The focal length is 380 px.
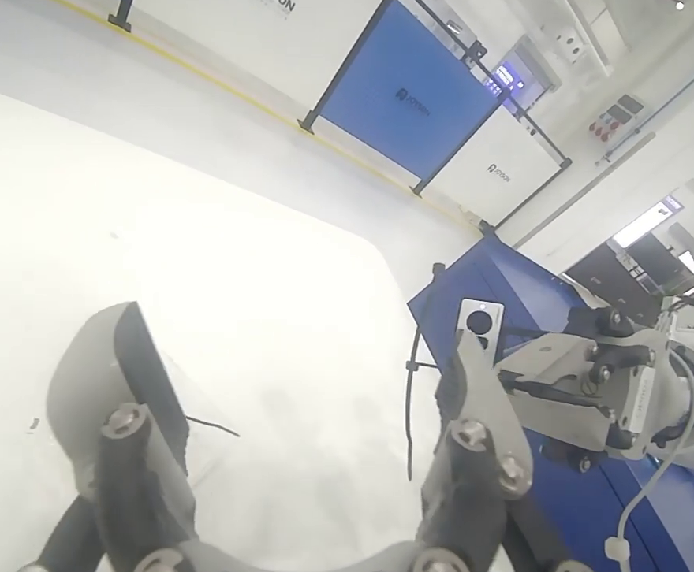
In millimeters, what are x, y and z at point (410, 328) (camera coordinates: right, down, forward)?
(104, 71, 632)

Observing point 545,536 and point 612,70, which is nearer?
point 545,536

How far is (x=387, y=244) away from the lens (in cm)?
282.2

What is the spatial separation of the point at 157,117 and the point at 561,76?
4.33 metres

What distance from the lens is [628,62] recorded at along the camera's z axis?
4248mm

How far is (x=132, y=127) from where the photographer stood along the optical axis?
1797mm

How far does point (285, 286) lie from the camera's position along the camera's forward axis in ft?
1.62

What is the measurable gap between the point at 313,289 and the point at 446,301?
294mm

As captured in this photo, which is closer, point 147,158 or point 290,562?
point 290,562

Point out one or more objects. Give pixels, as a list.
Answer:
- fine dark strand (214, 425)

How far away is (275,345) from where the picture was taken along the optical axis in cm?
41.2

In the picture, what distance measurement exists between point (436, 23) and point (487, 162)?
4.912ft

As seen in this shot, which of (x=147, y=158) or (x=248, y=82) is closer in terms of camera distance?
(x=147, y=158)

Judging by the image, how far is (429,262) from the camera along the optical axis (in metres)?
3.10

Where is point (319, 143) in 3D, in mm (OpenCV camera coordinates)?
(-235, -1206, 3331)

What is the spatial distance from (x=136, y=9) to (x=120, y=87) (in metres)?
0.96

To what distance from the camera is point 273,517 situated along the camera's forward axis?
0.917 feet

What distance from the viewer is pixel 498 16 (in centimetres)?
418.4
